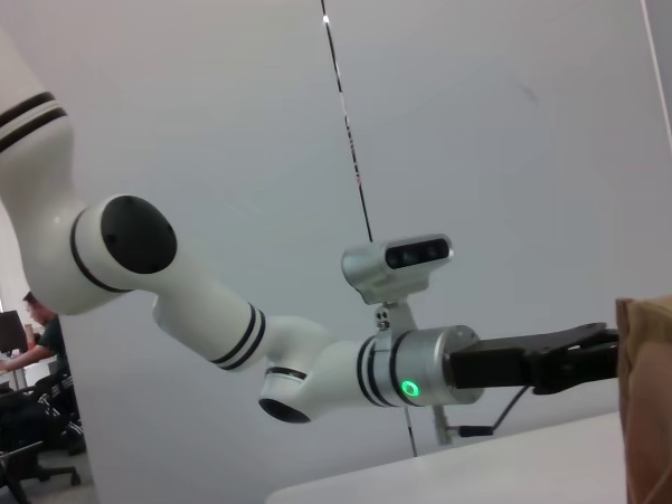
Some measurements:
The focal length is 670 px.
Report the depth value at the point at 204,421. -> 861 mm.
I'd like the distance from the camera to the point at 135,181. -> 857 mm.
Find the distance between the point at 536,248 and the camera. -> 898 mm.
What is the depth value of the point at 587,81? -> 897 mm.
